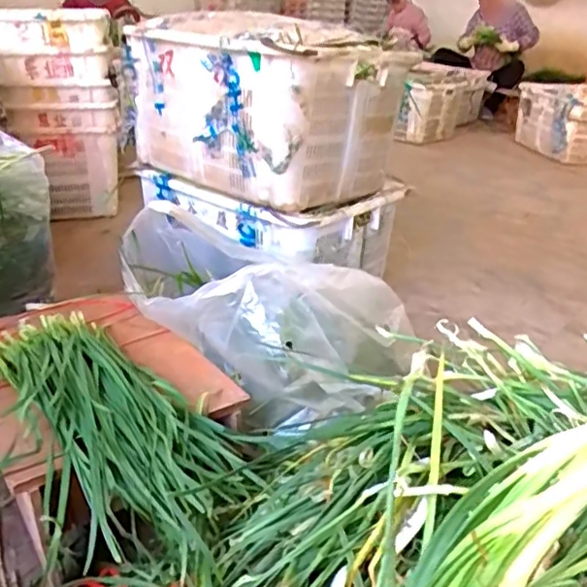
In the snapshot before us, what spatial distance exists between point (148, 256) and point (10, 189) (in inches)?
11.76

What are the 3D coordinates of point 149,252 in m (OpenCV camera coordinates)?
(-0.309, -0.087, 1.311)

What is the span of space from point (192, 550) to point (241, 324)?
0.335 metres

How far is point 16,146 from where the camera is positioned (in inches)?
47.26

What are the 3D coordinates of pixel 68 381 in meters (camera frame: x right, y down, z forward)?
(-0.311, 0.122, 0.841)

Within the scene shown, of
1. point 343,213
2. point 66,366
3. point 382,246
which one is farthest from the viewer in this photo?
point 382,246

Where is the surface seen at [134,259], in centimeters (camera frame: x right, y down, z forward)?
(-32.8, -7.0, 125.7)

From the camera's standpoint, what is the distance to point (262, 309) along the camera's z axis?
91.9cm

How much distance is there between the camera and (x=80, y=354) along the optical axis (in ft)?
2.984

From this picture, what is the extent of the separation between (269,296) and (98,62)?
1295 millimetres

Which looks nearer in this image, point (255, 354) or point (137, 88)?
point (255, 354)

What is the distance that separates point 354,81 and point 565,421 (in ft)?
3.040

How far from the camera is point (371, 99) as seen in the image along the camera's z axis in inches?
55.57

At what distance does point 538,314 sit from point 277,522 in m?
1.351

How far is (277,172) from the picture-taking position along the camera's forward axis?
4.395ft

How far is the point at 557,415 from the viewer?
68.3cm

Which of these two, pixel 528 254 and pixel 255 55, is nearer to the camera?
pixel 255 55

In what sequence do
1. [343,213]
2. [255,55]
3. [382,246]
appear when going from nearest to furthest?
1. [255,55]
2. [343,213]
3. [382,246]

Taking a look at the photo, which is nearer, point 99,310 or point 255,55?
point 99,310

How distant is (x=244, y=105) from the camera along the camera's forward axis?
4.398 feet

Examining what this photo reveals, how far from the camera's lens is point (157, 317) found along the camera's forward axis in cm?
107.4

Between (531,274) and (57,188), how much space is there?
1.623m

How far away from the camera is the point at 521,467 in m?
0.279
